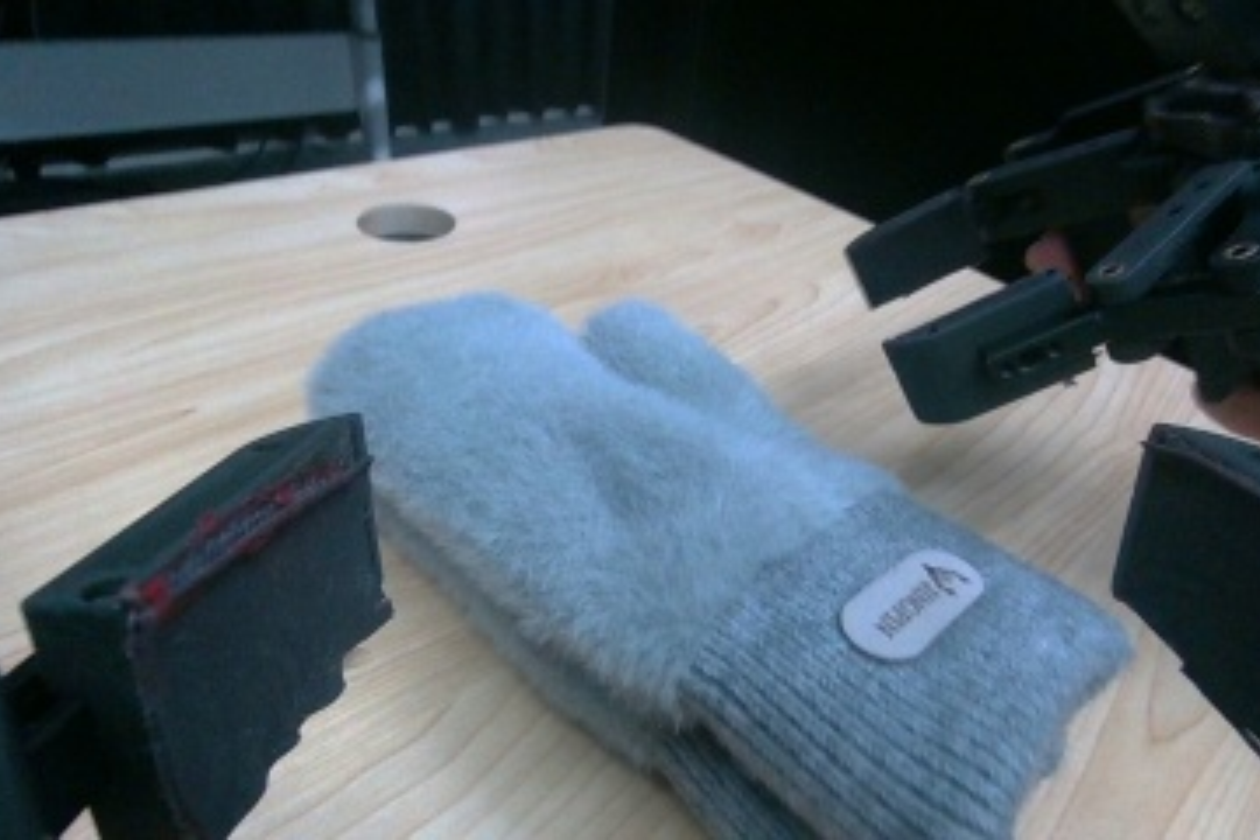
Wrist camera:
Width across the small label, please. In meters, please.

0.015 m

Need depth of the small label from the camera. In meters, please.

0.150 m

